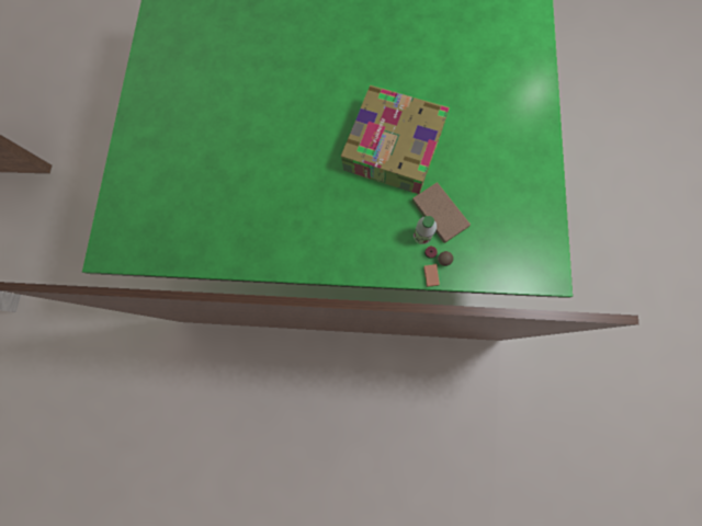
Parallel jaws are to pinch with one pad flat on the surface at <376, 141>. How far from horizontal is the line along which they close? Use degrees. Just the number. 90
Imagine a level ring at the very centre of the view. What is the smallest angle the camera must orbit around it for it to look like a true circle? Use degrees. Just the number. 14
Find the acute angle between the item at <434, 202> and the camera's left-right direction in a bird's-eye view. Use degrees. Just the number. 56
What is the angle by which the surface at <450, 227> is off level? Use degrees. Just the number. 0
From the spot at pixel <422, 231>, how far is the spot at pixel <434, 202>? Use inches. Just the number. 5.6
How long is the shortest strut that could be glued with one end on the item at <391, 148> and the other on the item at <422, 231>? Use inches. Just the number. 4.0
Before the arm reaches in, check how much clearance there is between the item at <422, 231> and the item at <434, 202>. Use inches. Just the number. 0.4
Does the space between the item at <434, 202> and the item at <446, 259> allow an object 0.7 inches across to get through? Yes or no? yes
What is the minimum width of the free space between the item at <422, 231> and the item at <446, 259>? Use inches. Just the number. 1.8
